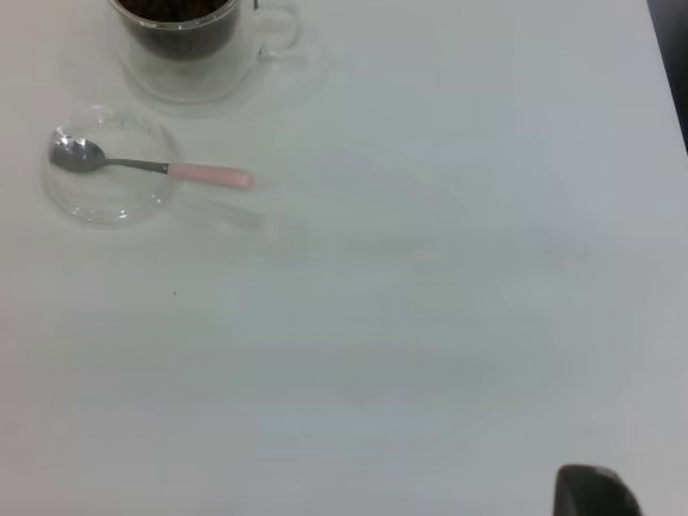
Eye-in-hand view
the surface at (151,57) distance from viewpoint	22.1 in
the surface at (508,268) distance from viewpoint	20.8 in
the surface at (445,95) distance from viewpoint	23.4 in
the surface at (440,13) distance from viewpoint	25.0 in
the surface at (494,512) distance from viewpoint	17.7 in
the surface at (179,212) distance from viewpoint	21.2 in
